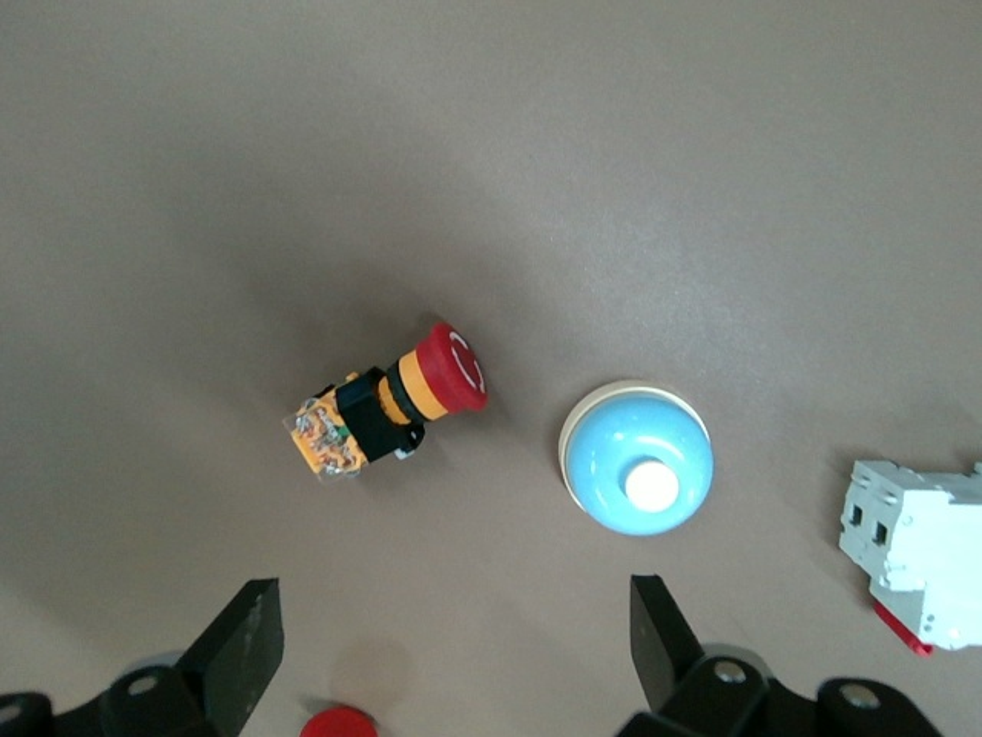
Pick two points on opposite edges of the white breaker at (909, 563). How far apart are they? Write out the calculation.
Real size ≈ 6.7 cm
Edge pixels: (909, 469), (909, 631)
Size in pixels = 631 - 469 = 162 px
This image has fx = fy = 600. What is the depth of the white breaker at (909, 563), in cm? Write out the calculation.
Distance = focal length · real size / size in pixels = 600 · 6.7 / 162 = 24.8 cm
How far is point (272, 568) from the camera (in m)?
0.281
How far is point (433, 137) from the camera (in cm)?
23.9
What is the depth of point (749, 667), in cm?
10.4
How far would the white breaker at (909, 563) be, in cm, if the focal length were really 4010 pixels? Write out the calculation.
Distance = focal length · real size / size in pixels = 4010 · 6.7 / 162 = 165.8 cm
